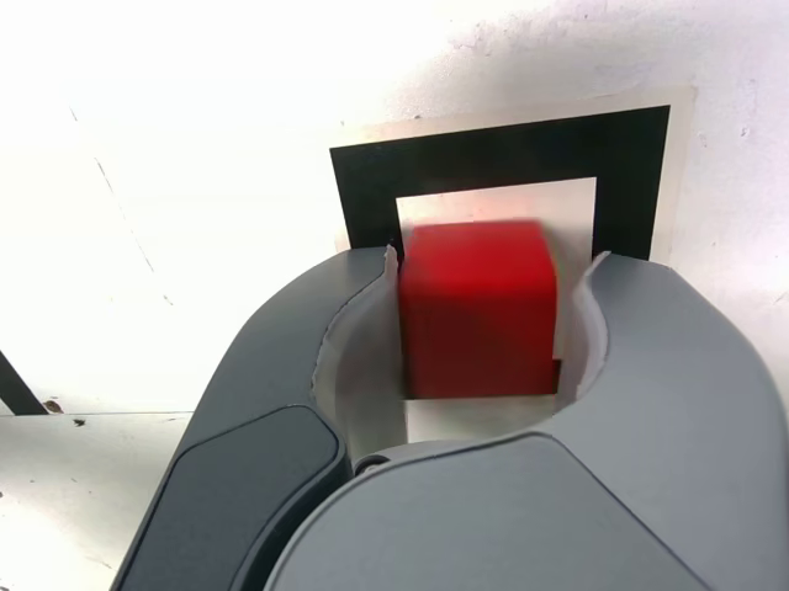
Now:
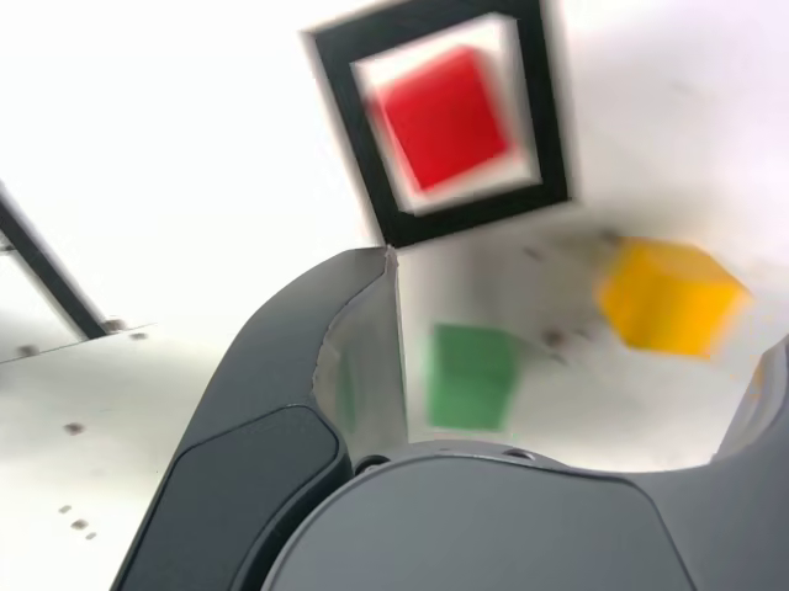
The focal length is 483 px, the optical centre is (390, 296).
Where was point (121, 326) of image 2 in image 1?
[60, 409]
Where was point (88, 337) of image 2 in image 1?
[15, 414]
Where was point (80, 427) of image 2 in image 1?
[1, 493]
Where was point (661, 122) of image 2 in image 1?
[758, 330]
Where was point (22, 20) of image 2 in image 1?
out of view
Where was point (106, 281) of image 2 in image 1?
[47, 362]
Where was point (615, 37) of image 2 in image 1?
[731, 230]
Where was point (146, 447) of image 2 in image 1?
[76, 523]
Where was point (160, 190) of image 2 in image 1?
[123, 284]
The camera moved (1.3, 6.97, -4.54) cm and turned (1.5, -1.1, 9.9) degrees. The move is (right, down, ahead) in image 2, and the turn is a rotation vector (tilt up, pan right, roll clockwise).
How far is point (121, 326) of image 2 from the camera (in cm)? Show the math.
Same point in image 1: (60, 409)
Lens distortion: small
Corrected for the turn = (60, 409) rotated by (-1.5, 1.1, -9.9) degrees = (96, 475)
Shift in y = 475 - 326 = 149 px
Pixels from centre = 475 - 296 = 179 px
Depth = (focal length * move down - pixels from centre * move ahead) / shift = (483 * 6.97 - 179 * (-4.54)) / 149 = (3366.51 - (-812.66)) / 149 = 4179.17 / 149 = 28.0 cm
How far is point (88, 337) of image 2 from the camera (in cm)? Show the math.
Same point in image 1: (15, 414)
Lens distortion: small
Corrected for the turn = (15, 414) rotated by (-1.5, 1.1, -9.9) degrees = (53, 487)
Shift in y = 487 - 337 = 150 px
Pixels from centre = 487 - 296 = 191 px
Depth = (focal length * move down - pixels from centre * move ahead) / shift = (483 * 6.97 - 191 * (-4.54)) / 150 = (3366.51 - (-867.14)) / 150 = 4233.65 / 150 = 28.2 cm
